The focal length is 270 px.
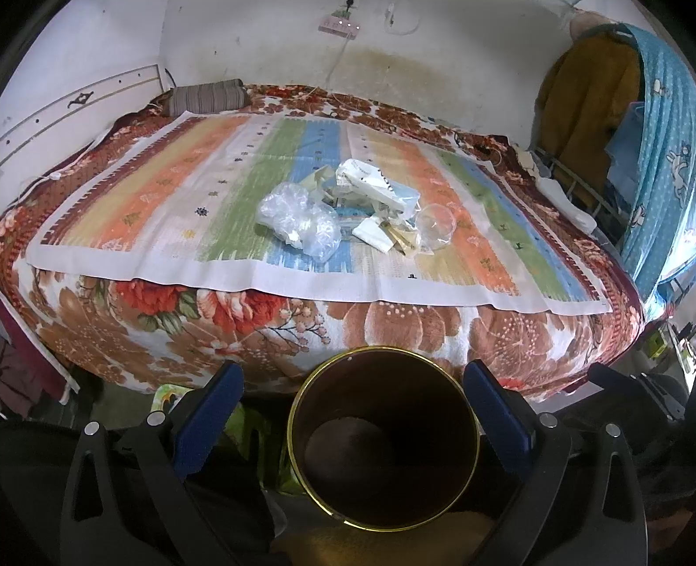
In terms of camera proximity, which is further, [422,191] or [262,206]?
[422,191]

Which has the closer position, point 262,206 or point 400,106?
point 262,206

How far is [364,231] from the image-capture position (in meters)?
0.411

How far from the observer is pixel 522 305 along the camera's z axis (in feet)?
1.325

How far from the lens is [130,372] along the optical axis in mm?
421

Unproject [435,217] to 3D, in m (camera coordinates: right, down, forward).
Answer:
(0.182, -0.137, 0.533)

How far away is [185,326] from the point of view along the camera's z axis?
0.993ft

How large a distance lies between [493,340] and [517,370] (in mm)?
116

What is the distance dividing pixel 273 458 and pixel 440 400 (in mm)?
476

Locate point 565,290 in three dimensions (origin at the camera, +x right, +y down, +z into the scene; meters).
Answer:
(0.498, 0.014, 0.472)

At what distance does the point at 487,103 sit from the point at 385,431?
1529 mm

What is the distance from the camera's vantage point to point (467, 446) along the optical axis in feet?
0.947

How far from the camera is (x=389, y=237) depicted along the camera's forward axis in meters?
0.411

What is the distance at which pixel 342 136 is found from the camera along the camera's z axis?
2.617 ft

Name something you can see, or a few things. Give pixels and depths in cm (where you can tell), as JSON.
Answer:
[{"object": "floral brown-and-orange blanket", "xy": [393, 324], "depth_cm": 34.3}, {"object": "crumpled clear plastic bag", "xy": [301, 220]}, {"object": "striped multicoloured cloth", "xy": [143, 209], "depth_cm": 35.9}, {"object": "white printed plastic bag", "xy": [371, 183], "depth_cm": 40.0}]

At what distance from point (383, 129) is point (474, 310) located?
92.3 centimetres

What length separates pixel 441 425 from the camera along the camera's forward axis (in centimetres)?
35.5

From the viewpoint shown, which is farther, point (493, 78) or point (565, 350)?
point (493, 78)
